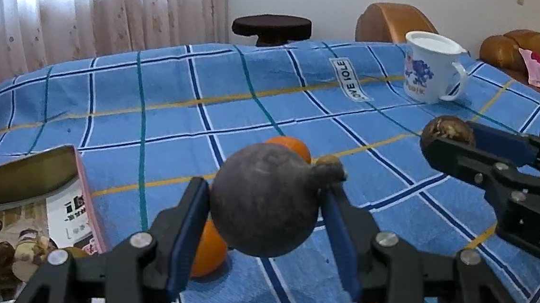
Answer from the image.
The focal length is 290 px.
Q: Which of the round dark purple fruit at pixel (265,206) or the orange at pixel (207,249) could the wrist camera touch with a longer straight move?
A: The orange.
Q: After exchanging the positions of the orange at pixel (207,249) and the round dark purple fruit at pixel (265,206), would the camera see the round dark purple fruit at pixel (265,206) as the more distant of the two?
A: Yes.
